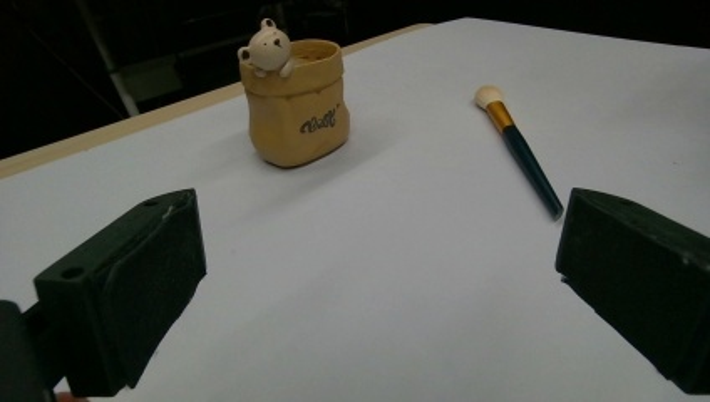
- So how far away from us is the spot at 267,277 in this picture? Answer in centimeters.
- 20.4 cm
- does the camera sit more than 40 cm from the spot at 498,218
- No
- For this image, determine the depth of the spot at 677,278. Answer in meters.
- 0.062 m
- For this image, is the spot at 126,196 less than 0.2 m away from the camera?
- No
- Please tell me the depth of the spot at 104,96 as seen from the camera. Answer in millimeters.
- 1479 mm
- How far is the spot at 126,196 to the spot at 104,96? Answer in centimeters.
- 153.6 cm
